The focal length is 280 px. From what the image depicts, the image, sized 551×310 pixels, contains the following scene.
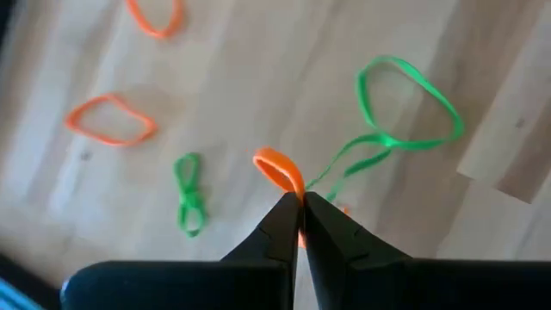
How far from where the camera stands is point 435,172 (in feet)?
0.565

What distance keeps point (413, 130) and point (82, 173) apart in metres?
0.250

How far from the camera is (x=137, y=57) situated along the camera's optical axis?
211 millimetres

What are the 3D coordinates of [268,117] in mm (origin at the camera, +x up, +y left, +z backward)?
(27, 6, -192)

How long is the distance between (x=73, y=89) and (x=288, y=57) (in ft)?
0.579

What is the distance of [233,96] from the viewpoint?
19.7cm

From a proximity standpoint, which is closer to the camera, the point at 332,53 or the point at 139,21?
the point at 332,53

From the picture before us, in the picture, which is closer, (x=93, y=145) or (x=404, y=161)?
(x=404, y=161)

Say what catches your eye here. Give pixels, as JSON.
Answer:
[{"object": "orange band", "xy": [277, 168]}]

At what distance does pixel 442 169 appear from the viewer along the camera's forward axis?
17.1cm

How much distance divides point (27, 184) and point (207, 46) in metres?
0.197

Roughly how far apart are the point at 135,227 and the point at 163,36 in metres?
0.147

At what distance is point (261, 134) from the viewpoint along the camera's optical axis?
0.194 m

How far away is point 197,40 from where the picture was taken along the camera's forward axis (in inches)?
7.92

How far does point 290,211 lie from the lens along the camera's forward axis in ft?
0.280

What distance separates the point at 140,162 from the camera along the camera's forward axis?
213 millimetres

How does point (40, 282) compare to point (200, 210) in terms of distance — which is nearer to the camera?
point (200, 210)

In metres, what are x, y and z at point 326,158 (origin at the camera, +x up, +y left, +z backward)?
(-0.001, -0.033, -0.185)
